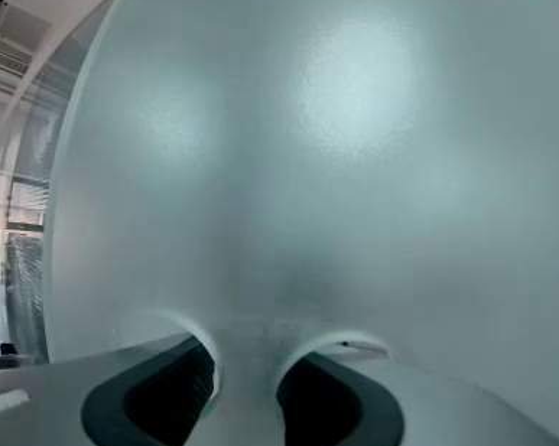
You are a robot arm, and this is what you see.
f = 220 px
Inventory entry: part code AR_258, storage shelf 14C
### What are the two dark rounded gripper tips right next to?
A large, smooth, pale grey surface.

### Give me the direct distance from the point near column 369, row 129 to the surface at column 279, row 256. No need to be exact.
It's about 7cm.

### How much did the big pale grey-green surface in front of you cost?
I can't tell from the photo.

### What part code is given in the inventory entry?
AR_258

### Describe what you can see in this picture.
A smooth, pale grey-green surface with soft reflections of light fills most of the view, with two dark gripper tips at the bottom and a strip of a room at the left edge.

